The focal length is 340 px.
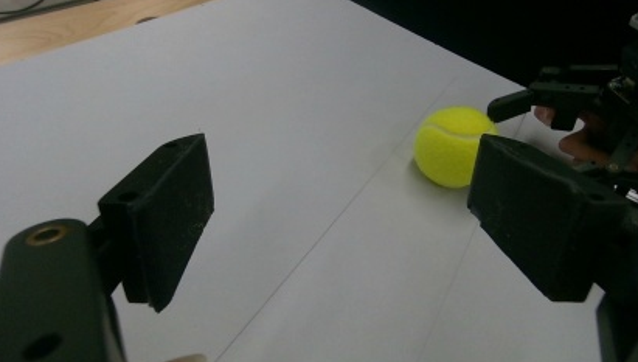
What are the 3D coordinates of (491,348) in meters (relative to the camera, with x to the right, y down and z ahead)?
(0.110, 0.107, 0.212)

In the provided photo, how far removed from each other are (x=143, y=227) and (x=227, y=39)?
0.355 meters

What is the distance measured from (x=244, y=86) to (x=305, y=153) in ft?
0.328

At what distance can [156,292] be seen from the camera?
75mm

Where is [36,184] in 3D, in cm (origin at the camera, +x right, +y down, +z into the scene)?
(-18.5, 0.2, 22.0)

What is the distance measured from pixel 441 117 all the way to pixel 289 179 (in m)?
0.129

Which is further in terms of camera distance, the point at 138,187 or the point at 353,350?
the point at 353,350

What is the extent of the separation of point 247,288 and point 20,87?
0.821 ft

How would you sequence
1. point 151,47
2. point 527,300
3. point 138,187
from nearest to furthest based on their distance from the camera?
point 138,187 < point 527,300 < point 151,47

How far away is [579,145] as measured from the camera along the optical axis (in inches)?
12.31

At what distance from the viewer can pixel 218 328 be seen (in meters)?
0.186

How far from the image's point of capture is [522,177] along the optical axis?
0.268 feet

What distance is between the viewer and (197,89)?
12.26 inches

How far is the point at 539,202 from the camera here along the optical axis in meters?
0.077

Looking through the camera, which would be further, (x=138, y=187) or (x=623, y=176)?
(x=623, y=176)

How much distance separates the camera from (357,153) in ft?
0.986

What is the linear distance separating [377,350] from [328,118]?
20.4cm

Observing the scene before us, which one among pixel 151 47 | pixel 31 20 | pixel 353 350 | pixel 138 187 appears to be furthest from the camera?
pixel 31 20

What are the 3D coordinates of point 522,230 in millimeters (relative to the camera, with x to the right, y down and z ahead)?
(50, 12, 83)

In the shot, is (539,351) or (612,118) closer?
(539,351)

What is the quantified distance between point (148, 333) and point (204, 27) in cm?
33.1

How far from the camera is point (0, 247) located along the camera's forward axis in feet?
0.625

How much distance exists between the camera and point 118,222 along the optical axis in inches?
2.72
